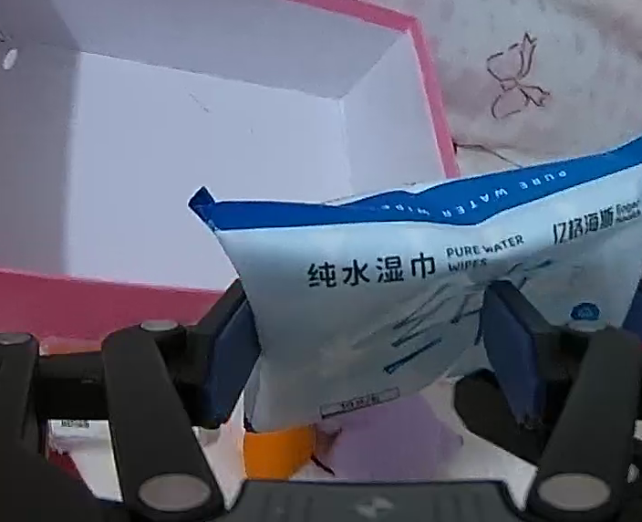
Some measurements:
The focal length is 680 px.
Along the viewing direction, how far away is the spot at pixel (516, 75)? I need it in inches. Approximately 20.3 in.
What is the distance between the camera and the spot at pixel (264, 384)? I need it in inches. Approximately 5.9 in.
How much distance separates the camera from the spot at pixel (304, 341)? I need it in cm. Approximately 14.6 cm.
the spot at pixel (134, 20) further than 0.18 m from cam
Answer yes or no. Yes.
